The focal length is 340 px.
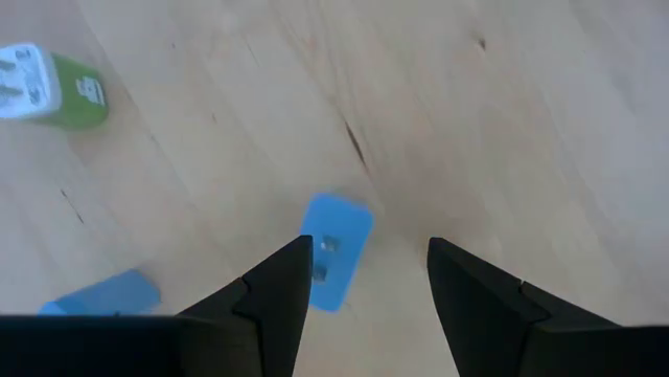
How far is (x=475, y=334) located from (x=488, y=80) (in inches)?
6.07

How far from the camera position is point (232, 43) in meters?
0.192

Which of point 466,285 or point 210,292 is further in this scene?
point 210,292

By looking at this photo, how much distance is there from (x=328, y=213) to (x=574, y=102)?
0.151 metres

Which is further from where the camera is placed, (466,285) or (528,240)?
(528,240)

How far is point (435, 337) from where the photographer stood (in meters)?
0.193

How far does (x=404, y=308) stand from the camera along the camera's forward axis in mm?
193

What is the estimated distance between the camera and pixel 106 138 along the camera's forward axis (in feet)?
0.650

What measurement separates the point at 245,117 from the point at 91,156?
96 mm

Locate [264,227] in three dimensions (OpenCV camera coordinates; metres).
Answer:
(-0.042, 0.021, 0.195)

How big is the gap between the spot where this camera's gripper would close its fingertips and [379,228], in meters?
0.083

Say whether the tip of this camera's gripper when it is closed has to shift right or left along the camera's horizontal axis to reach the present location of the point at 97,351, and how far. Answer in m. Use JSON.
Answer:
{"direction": "left", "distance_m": 0.036}

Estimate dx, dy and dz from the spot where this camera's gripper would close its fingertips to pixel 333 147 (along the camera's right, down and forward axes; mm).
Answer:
(-12, -44, 82)

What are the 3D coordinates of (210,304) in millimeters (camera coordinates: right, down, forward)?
(-24, 21, 63)

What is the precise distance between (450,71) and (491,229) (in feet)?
0.299

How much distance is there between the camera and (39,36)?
0.649 ft

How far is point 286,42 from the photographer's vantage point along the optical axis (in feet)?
0.626

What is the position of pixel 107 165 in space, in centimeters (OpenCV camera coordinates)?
(-13.6, -1.5, 19.9)

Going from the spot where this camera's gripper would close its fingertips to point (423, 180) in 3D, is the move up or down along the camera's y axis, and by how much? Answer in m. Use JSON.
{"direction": "up", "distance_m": 0.025}

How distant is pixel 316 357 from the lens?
19.6 cm

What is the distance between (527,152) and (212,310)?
184mm

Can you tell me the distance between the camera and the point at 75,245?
20.1 centimetres

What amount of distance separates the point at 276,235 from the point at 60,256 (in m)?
0.133

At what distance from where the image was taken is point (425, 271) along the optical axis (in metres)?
0.191
